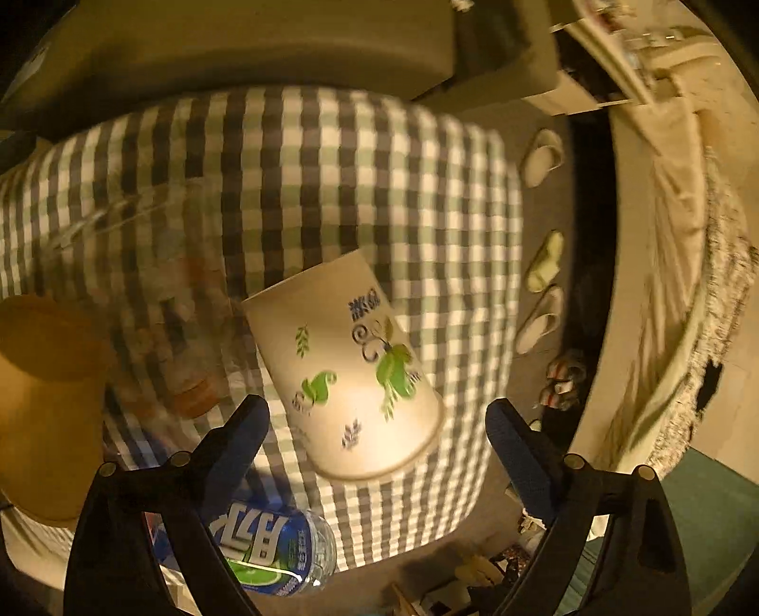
The vector from the checkered table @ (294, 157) to the white paper cup @ (347, 375) has a length of 9.5 centimetres.
For the white paper cup, the width is 4.7 centimetres.
Between the white paper cup and the checkered table, the more distant from the lens is the checkered table.
